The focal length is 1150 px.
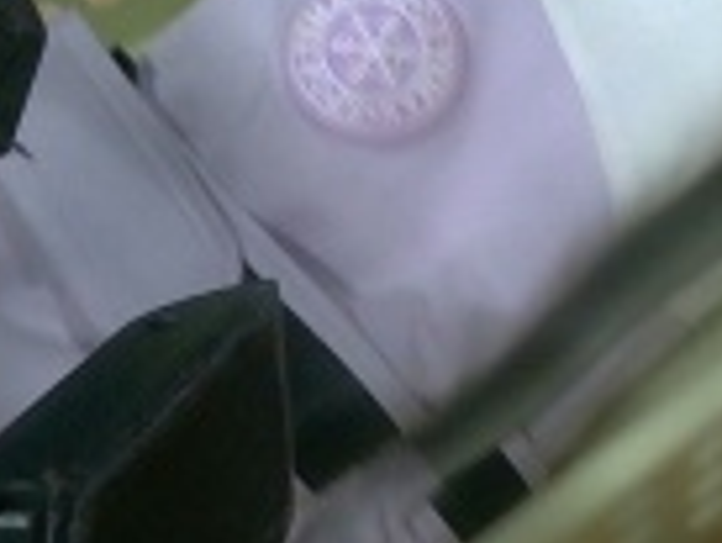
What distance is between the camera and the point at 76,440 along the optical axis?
66mm

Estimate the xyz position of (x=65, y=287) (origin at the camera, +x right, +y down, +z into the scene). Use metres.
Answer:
(-0.045, 0.003, 0.196)

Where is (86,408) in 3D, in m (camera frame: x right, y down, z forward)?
(-0.015, 0.008, 0.070)

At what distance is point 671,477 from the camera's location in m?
0.158

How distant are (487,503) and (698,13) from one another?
92mm

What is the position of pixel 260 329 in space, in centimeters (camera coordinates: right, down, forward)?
(-0.6, 0.4, 8.2)

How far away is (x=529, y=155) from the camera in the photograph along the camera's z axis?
18.0 cm

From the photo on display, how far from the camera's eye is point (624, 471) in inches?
5.23

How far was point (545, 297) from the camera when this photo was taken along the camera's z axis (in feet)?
0.586

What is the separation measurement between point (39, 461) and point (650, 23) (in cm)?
14.4

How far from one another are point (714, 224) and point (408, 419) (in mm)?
78

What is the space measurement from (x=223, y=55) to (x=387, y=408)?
70 mm

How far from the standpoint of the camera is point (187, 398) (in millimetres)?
72

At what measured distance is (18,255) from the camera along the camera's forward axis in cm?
20.1

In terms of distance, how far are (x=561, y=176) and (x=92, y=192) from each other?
0.076 metres

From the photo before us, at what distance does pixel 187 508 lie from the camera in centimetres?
7.3

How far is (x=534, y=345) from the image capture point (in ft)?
0.681

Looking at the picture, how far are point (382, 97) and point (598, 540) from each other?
0.079 metres
